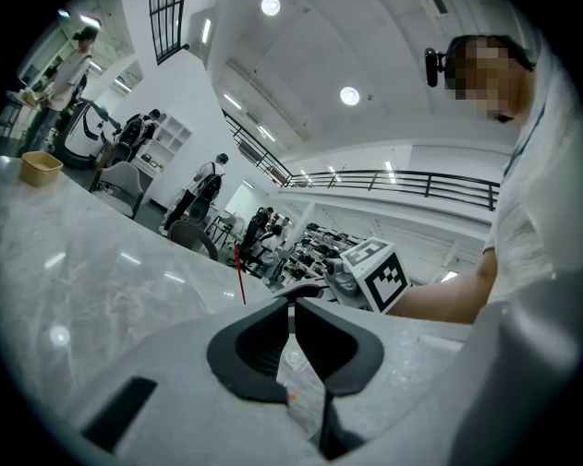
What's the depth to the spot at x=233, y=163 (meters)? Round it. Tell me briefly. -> 3.3 m from the camera.
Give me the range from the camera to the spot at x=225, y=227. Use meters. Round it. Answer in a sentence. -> It's 3.3 m away.
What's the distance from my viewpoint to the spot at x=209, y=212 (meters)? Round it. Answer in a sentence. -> I'd say 3.0 m.
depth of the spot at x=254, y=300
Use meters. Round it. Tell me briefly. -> Around 0.5 m.
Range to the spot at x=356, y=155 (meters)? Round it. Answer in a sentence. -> It's roughly 5.2 m from the lens.
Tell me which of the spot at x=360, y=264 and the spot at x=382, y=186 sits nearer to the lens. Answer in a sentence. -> I'd say the spot at x=360, y=264.
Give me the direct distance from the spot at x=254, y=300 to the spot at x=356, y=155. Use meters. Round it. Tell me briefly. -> About 6.6 m, straight-line.
